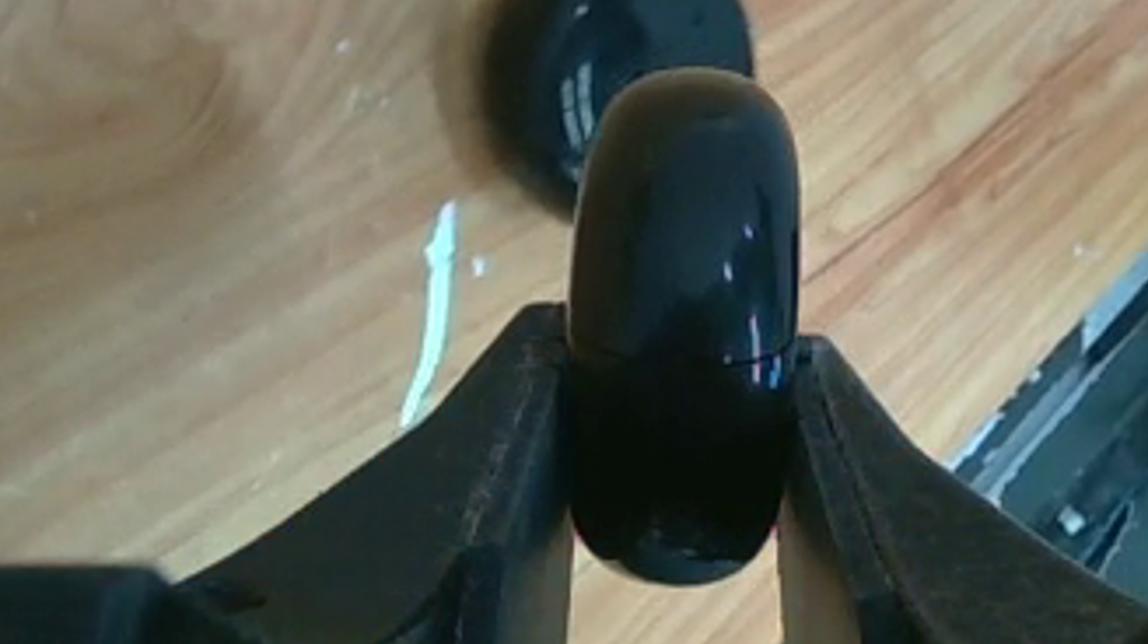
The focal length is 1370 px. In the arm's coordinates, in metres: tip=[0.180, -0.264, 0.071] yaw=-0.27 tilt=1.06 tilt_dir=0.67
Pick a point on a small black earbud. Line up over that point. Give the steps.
Small black earbud: at (684, 222)
Where the gripper would land: (344, 274)
Offset right in the picture ≈ -0.023 m (as if seen from straight overhead; perspective puts the point's pixel right of the landing spot)
Offset up in the picture ≈ 0.018 m
Picture right, in the arm's axes = (cos(yaw), sin(yaw)) = (cos(-0.27), sin(-0.27)) = (0.964, -0.267)
Picture up, in the arm's axes = (-sin(yaw), cos(yaw)) = (0.267, 0.964)
Move = offset right * picture right + offset up * picture up = -0.023 * (0.964, -0.267) + 0.018 * (0.267, 0.964) = (-0.017, 0.023) m
Goal = tip + move = (0.180, -0.264) + (-0.017, 0.023) = (0.163, -0.241) m
Distance to move = sqrt((-0.017)^2 + 0.023^2) = 0.029 m
Lined up already (within 0.02 m)? 0.029 >= 0.02, so no
